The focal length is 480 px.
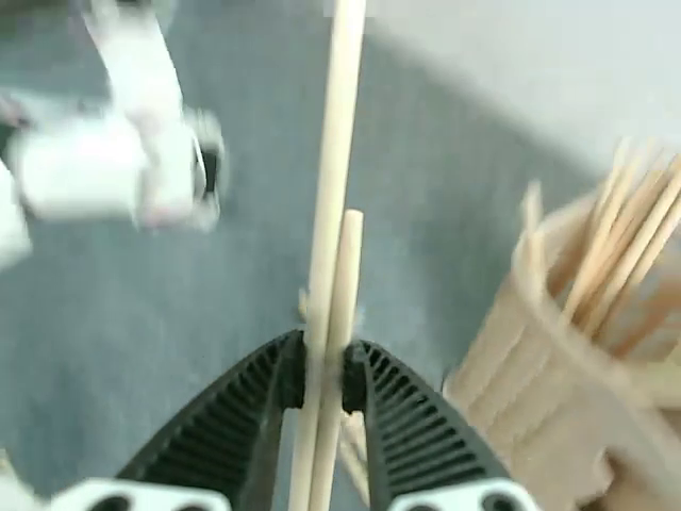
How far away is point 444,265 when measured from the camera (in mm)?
402

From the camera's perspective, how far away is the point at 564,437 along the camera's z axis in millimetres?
223

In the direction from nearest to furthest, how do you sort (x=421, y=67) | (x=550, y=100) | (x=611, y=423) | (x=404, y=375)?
(x=404, y=375) < (x=611, y=423) < (x=550, y=100) < (x=421, y=67)

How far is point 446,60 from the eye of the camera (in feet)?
1.704

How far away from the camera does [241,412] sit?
0.093 meters

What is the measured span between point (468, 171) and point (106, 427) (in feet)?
1.210

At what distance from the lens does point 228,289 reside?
14.67 inches

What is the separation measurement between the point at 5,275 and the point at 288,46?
38.4 cm

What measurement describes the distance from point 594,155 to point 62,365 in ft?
1.569

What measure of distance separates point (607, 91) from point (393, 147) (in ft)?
0.637

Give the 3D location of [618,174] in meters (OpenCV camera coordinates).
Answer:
(0.119, -0.037, 0.216)

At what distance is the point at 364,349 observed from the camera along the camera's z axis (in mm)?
122

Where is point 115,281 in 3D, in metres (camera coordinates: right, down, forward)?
(-0.182, 0.020, 0.370)

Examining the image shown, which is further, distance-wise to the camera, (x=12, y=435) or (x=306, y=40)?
(x=306, y=40)

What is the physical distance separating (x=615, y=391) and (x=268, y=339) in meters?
0.234

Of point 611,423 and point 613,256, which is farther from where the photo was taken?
point 613,256

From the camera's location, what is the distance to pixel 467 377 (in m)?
0.287

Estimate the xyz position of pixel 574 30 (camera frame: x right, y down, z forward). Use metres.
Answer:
(0.188, -0.192, 0.409)

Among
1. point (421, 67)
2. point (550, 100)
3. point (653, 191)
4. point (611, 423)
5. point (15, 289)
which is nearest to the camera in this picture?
point (611, 423)

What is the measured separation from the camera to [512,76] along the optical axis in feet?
1.556

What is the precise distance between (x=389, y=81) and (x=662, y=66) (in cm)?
26.7

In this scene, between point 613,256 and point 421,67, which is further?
point 421,67

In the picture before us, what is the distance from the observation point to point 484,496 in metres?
0.075
